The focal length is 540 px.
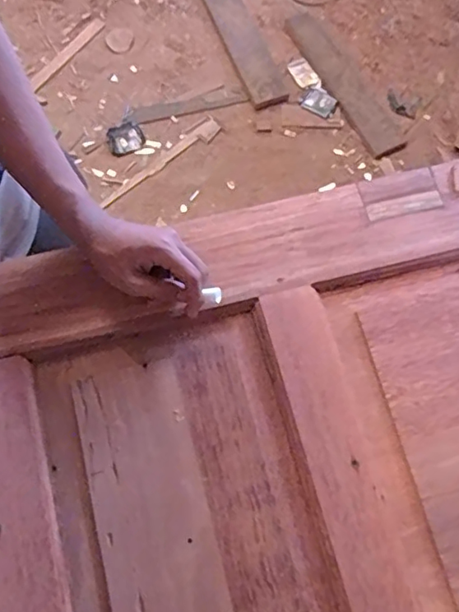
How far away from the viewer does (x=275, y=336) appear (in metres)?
0.557

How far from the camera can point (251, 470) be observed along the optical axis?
20.63 inches

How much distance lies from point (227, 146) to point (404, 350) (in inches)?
47.58

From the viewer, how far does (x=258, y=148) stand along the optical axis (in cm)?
164.6

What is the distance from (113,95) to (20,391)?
1.419 m

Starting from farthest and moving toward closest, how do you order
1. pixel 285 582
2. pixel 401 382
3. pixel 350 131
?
pixel 350 131 → pixel 401 382 → pixel 285 582

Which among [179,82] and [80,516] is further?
[179,82]

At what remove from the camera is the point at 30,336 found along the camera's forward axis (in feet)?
1.795

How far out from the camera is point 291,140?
1.674 m

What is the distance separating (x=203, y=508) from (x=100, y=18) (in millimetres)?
1790

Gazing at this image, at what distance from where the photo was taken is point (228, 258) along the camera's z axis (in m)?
0.578

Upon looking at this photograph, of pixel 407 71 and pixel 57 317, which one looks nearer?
pixel 57 317

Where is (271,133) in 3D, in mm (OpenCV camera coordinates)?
(126, -522, 1668)

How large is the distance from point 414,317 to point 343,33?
5.025 ft

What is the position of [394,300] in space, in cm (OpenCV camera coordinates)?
(17.5, -0.5, 58.3)

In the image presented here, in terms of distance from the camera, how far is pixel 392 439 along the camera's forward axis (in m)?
0.537

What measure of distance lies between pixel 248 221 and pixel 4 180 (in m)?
0.281

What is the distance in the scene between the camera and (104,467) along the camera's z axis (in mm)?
513

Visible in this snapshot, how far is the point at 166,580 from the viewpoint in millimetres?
487

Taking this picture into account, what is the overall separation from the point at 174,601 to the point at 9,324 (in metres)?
0.310

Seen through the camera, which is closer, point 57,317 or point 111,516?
point 111,516

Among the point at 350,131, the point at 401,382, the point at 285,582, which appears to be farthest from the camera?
the point at 350,131

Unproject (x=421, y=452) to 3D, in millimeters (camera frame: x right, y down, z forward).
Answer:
(188, 144, 535)
